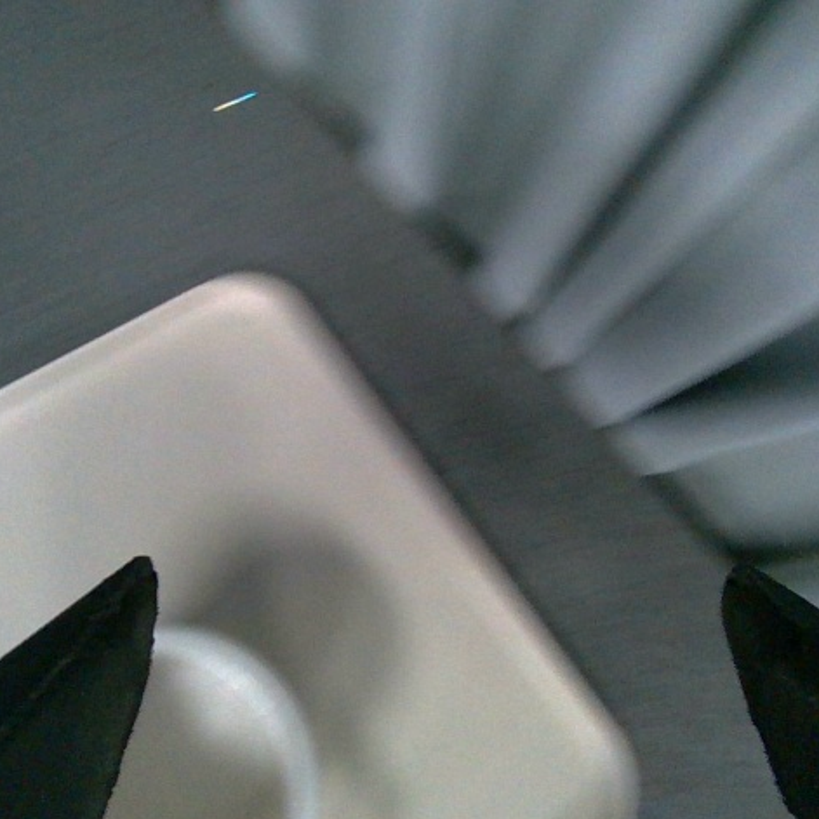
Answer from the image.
Which way is the plate at <174, 452> from the fingertips, left or right, and how far?

Left: 10.1 cm

How should I move, left or right, to get my gripper in line with the mug at <237, 731>?

Left

Estimate how much forward motion is left before the fingertips come level with the mug at <237, 731>.

9.7 cm

